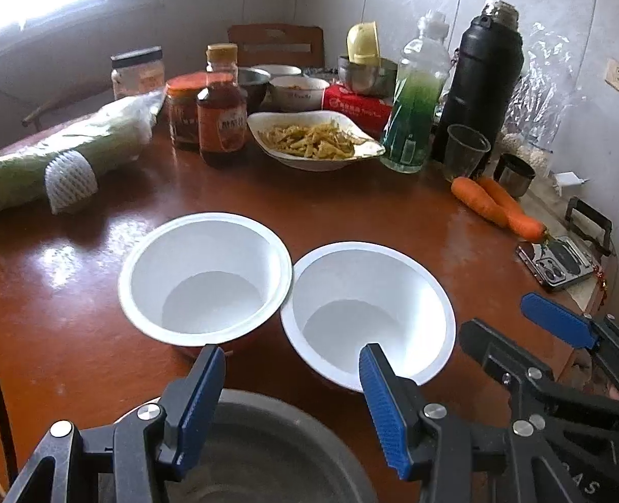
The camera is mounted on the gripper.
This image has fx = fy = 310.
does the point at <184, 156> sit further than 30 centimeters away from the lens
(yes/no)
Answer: yes
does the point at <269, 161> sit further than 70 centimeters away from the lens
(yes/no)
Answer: no
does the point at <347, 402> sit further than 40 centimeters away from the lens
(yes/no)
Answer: no
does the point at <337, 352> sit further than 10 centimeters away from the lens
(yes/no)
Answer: yes
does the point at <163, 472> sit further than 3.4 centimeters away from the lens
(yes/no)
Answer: yes
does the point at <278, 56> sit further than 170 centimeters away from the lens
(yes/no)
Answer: no
